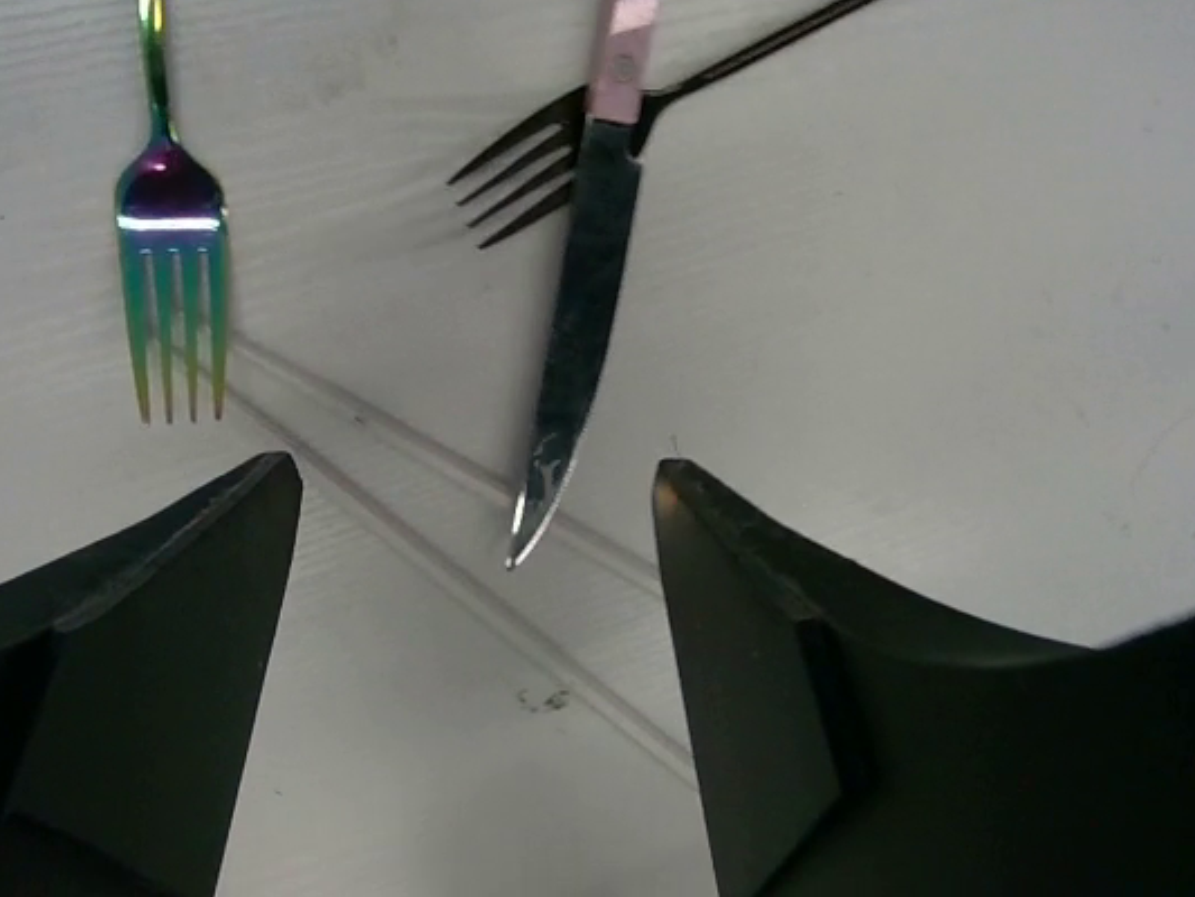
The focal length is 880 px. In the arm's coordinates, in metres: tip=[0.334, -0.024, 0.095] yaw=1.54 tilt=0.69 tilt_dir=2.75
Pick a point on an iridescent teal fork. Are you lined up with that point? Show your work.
Iridescent teal fork: pixel (169, 198)
Going straight down, the gripper lands at: (400, 365)
Gap right in the picture ≈ -0.052 m
Gap up in the picture ≈ 0.043 m
Picture right, in the arm's axes = (cos(yaw), sin(yaw)) = (cos(1.54), sin(1.54)) = (0.031, 1.000)
Picture up, in the arm's axes = (-sin(yaw), cos(yaw)) = (-1.000, 0.031)
Move = gap right × picture right + gap up × picture up = -0.052 × (0.031, 1.000) + 0.043 × (-1.000, 0.031) = (-0.045, -0.051) m
Goal = tip + move = (0.334, -0.024) + (-0.045, -0.051) = (0.289, -0.075) m
Distance to move = √((-0.045)² + (-0.051)²) = 0.068 m
Lined up (within 0.02 m)? 0.068 ≥ 0.02, so no
